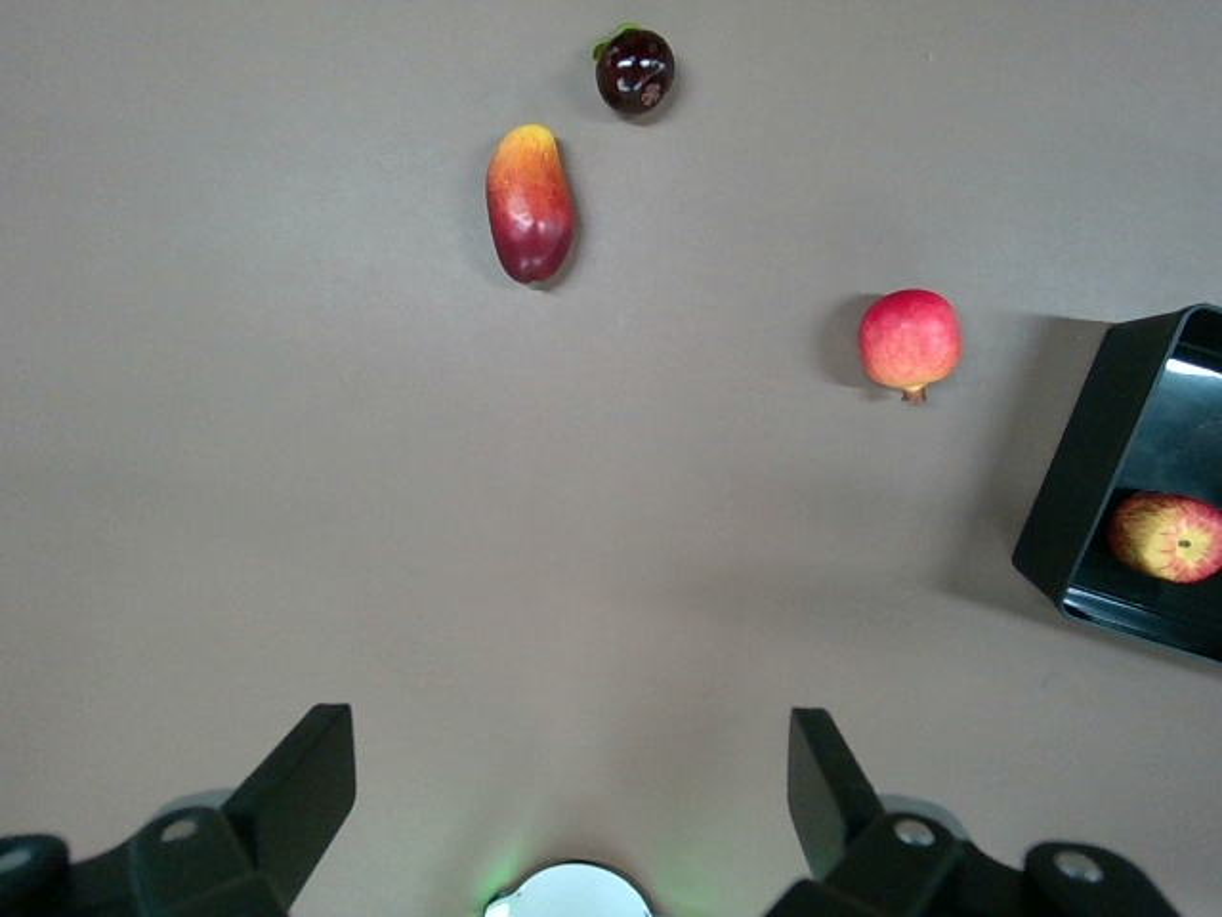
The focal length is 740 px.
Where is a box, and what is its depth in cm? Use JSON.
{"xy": [1095, 495], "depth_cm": 54.2}
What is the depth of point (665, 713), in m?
0.69
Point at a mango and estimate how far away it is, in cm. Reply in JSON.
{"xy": [531, 199], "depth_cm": 57.0}
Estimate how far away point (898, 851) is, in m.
0.10
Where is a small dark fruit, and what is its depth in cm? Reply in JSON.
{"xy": [632, 69], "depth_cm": 55.5}
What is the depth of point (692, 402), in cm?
64.1
